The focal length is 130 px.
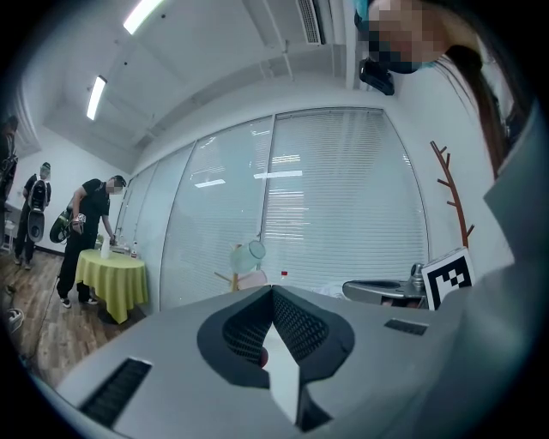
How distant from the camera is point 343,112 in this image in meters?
0.911

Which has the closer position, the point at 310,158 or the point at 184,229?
the point at 310,158

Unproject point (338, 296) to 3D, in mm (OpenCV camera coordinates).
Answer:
(268, 325, 467)

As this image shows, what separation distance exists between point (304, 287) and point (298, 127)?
1248 millimetres

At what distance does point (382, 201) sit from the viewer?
2.181 feet

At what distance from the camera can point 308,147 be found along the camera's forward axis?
910 millimetres

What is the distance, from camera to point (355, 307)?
6.4 centimetres

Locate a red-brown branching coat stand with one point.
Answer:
(455,199)

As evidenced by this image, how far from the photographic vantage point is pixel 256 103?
1243 millimetres

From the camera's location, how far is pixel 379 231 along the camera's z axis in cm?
63.3

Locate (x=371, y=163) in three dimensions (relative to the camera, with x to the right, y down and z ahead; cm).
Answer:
(67.5, -39.0, 73.7)

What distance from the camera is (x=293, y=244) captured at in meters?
0.767

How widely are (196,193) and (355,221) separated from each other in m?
1.344

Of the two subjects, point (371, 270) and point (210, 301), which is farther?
point (371, 270)

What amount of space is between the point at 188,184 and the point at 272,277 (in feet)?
4.119

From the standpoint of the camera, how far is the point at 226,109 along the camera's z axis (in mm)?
1428

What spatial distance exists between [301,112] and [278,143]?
17.16 inches

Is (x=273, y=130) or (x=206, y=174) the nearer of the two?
(x=273, y=130)
